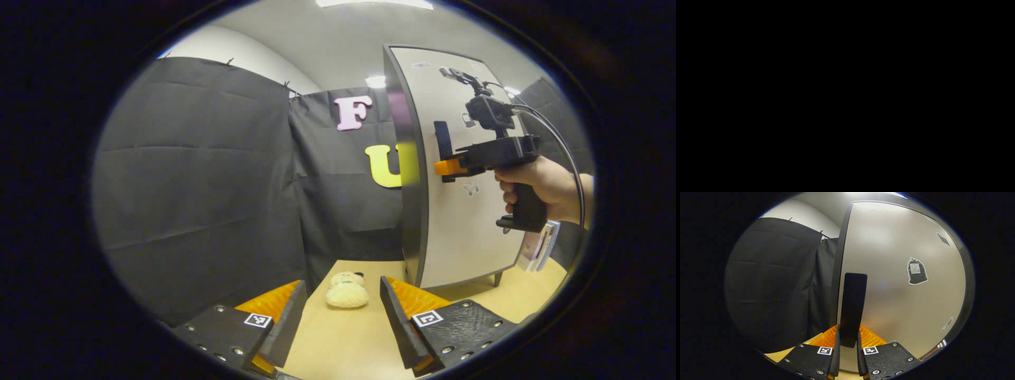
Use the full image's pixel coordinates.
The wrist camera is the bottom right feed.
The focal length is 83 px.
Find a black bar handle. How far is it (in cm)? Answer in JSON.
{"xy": [854, 302], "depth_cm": 11.8}
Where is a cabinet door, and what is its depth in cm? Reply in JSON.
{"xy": [889, 296], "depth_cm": 13.7}
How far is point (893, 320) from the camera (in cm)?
13.4
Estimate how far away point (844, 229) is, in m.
0.16
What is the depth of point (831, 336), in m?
0.10
